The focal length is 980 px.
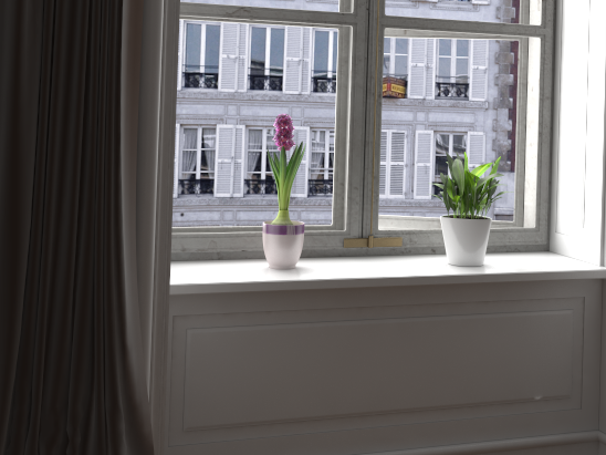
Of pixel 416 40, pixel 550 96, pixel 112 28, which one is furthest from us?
pixel 416 40

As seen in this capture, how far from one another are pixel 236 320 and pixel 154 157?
70 cm

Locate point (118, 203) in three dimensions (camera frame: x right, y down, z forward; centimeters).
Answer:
(-43, -6, 233)

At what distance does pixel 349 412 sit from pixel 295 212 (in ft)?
10.7

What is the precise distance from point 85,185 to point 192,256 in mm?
904

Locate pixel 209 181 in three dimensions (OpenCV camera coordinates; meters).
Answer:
(-0.57, -0.29, 6.09)

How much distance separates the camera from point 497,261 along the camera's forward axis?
10.7 ft

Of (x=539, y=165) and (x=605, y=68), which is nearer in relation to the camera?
(x=605, y=68)

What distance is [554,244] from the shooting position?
11.5 ft

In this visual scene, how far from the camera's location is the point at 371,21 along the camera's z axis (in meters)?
3.22

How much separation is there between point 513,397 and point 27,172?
5.70 feet

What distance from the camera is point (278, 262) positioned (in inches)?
120

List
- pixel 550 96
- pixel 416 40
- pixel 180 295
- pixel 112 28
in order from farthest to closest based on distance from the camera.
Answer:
pixel 416 40
pixel 550 96
pixel 180 295
pixel 112 28

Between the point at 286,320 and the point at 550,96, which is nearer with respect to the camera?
the point at 286,320

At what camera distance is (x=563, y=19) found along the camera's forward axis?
11.1ft

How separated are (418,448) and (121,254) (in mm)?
1255

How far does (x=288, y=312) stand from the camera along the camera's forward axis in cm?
295

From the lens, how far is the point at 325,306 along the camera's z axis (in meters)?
2.97

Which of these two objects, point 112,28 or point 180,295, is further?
point 180,295

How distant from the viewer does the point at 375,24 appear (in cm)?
322

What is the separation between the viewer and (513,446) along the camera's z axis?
3189 millimetres

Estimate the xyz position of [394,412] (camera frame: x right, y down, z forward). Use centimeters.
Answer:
(28, 56, 308)

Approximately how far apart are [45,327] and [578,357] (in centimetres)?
177
